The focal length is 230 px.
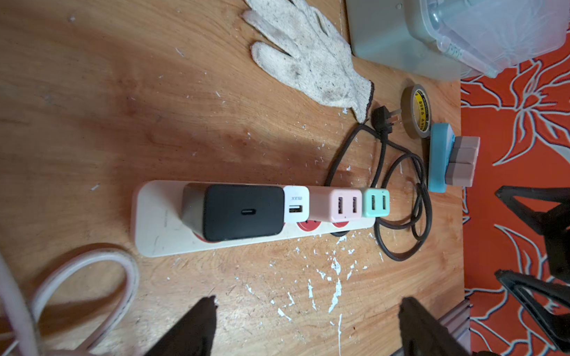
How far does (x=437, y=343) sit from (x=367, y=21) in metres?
0.334

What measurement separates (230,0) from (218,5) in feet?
0.051

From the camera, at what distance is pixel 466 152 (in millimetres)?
452

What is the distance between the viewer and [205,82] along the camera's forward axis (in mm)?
204

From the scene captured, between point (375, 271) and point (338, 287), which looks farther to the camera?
point (375, 271)

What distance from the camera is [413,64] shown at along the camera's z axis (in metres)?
0.380

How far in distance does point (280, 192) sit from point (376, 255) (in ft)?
0.913

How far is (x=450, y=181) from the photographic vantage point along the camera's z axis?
440 millimetres

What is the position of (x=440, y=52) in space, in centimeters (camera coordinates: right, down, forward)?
(20.0, -15.1, 28.3)

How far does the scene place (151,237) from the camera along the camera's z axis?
15.3 centimetres

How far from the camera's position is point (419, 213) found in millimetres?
438

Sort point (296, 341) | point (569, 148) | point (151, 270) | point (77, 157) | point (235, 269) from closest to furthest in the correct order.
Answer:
point (77, 157)
point (151, 270)
point (235, 269)
point (296, 341)
point (569, 148)

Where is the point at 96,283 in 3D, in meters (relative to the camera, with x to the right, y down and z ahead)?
(-0.119, 0.063, 0.159)

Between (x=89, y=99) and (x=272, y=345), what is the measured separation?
0.807 feet

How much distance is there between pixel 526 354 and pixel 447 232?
38.6 centimetres

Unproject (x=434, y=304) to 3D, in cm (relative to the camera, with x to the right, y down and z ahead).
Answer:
(32.9, 25.9, 48.8)

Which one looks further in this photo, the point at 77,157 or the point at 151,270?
the point at 151,270

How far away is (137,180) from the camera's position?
174mm

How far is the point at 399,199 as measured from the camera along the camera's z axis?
407 mm

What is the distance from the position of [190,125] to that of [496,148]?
0.825m

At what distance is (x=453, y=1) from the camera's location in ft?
0.745

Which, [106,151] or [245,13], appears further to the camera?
[245,13]

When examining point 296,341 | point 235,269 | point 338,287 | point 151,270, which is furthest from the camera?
point 338,287
